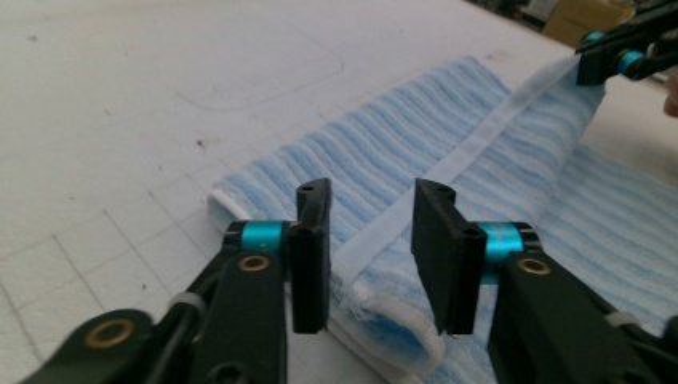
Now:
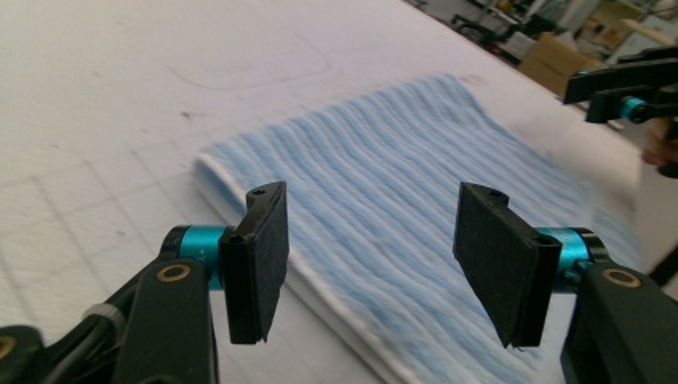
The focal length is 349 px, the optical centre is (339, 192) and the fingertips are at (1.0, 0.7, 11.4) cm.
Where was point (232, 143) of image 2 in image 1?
[246, 172]
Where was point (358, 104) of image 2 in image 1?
[377, 107]
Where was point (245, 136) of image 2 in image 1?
[259, 163]
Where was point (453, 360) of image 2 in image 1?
out of view
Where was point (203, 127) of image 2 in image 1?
[219, 154]
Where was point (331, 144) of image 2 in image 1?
[353, 156]
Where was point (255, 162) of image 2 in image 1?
[271, 191]
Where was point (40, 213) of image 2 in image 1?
[62, 275]
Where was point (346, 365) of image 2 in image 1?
out of view
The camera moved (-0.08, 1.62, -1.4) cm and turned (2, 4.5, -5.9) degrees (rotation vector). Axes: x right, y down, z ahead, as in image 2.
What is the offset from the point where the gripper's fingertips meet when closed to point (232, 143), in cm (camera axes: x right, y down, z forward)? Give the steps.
In image 1: (246, 172)
Lens distortion: small
With the camera's turn undone = (246, 172) rotated by (-2, -4.5, 5.9) degrees = (218, 173)
Shift in y = 173 - 143 = 30 px
Pixels from centre = 173 - 192 = -19 px
Depth = (focal length * move down - pixels from centre * move ahead) / shift = (349 * 1.62 - (-19) * (-1.4)) / 30 = (565.38 - 26.6) / 30 = 538.78 / 30 = 18.0 cm
Right of the camera = (x - centre x) * depth / focal length = (232 - 339) * 18.0 / 349 = -5.5 cm
Down from the camera = (y - centre y) * depth / focal length = (143 - 192) * 18.0 / 349 = -2.5 cm
Offset = (right, down, depth) - fingertips = (-5.5, -2.5, 18.0) - (1.0, 0.7, 11.4) = (-6.5, -3.2, 6.6) cm
Between the fingers? no
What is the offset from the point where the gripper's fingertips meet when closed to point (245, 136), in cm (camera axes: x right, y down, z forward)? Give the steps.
In image 1: (259, 163)
Lens distortion: small
With the camera's turn undone = (259, 163) rotated by (-2, -4.5, 5.9) degrees = (233, 165)
Shift in y = 165 - 136 = 29 px
Pixels from centre = 165 - 192 = -27 px
Depth = (focal length * move down - pixels from centre * move ahead) / shift = (349 * 1.62 - (-27) * (-1.4)) / 29 = (565.38 - 37.8) / 29 = 527.58 / 29 = 18.2 cm
Right of the camera = (x - centre x) * depth / focal length = (245 - 339) * 18.2 / 349 = -4.9 cm
Down from the camera = (y - centre y) * depth / focal length = (136 - 192) * 18.2 / 349 = -2.9 cm
Offset = (right, down, depth) - fingertips = (-4.9, -2.9, 18.2) - (1.0, 0.7, 11.4) = (-5.9, -3.6, 6.8) cm
Between the fingers? no
